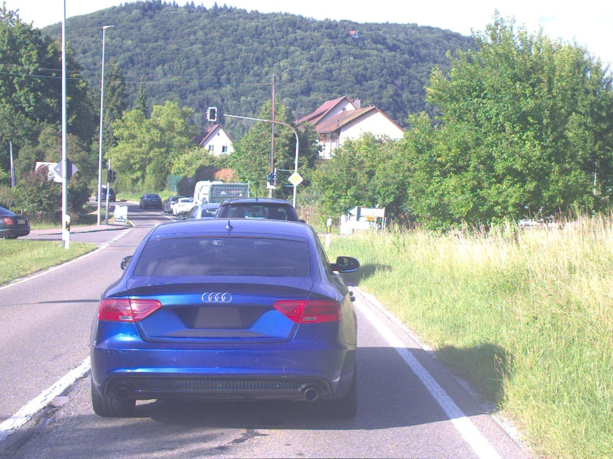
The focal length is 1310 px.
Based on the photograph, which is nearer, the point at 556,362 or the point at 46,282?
the point at 556,362

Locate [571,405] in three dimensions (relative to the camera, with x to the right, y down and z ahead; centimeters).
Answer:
(181, 119, 894)

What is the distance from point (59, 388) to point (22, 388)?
312 millimetres

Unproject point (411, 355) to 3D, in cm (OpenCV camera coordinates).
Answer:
(107, 127, 1330)

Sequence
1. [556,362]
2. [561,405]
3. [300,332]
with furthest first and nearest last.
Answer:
[556,362]
[561,405]
[300,332]

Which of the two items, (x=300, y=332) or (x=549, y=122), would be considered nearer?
(x=300, y=332)

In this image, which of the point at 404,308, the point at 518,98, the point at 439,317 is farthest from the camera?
the point at 518,98

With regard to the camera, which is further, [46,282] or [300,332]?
[46,282]

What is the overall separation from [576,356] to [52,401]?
454cm

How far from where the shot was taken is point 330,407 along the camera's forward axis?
829cm

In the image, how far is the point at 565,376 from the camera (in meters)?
10.1

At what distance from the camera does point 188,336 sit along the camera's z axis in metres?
8.19

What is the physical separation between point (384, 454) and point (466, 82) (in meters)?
29.3

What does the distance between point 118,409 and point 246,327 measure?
1.06 meters

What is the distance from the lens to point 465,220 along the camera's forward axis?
36767 millimetres

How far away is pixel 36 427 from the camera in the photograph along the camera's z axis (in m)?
8.83

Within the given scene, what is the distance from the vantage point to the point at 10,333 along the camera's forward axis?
1491cm

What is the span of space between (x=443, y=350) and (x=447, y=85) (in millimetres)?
23561

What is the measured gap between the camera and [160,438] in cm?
849

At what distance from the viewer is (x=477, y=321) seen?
48.4 feet

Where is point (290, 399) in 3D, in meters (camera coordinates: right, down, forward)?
(-0.09, 1.04, 8.06)

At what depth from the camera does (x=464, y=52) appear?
3707 centimetres

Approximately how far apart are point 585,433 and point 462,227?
27226 mm
